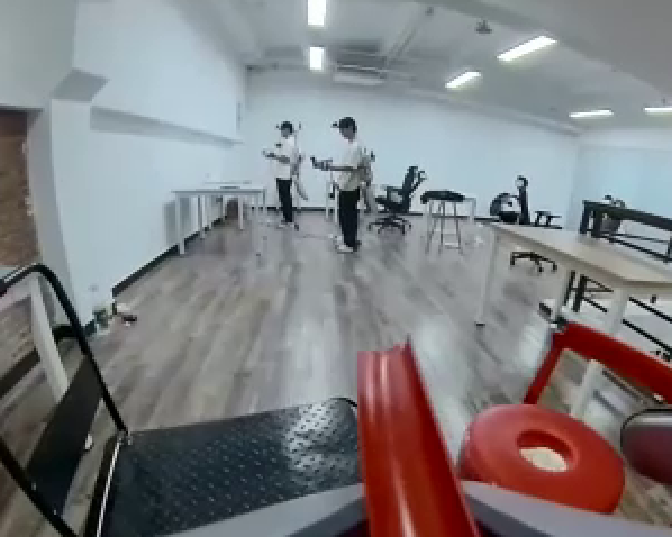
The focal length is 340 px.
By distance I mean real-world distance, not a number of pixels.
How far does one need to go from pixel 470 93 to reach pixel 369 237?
3.916 metres

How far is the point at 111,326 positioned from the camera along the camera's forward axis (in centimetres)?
216.2

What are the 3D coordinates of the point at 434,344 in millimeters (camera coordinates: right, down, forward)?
(602, 470, 1975)

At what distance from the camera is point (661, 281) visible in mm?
978

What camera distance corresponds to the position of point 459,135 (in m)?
6.383

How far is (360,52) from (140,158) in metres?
4.855

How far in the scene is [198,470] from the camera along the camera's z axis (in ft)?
2.980

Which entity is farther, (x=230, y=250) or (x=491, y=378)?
(x=230, y=250)

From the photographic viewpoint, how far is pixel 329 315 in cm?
238.0

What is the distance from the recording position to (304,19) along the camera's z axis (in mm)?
4813

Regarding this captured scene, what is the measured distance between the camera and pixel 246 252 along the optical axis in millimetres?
4021

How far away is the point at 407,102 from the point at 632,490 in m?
6.952

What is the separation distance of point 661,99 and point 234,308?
7.595 metres

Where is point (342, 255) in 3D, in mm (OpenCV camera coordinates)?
(74, -159, 3984)

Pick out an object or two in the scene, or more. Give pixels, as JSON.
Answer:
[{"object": "cap", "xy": [542, 454]}]

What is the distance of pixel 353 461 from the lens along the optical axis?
0.945 m

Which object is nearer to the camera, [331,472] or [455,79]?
[331,472]

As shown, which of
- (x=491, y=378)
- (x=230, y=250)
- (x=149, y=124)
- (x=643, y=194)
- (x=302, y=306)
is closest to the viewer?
(x=491, y=378)
